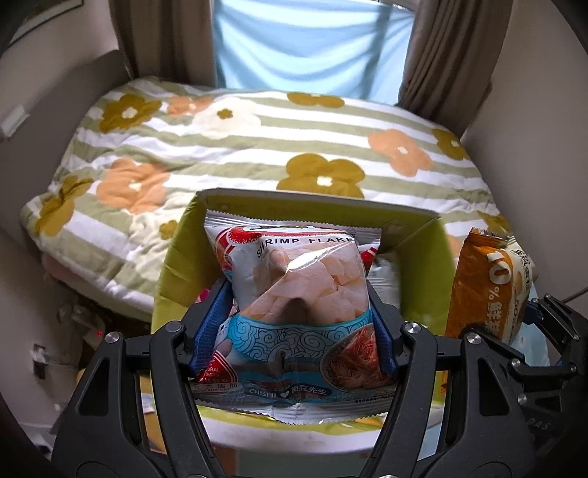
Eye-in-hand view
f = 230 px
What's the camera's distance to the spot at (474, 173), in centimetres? 78.1 cm
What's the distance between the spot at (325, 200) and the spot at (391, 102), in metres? 1.271 m
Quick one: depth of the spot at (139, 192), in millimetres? 579 mm
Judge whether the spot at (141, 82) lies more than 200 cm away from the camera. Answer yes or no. no
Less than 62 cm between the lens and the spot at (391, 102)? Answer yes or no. no
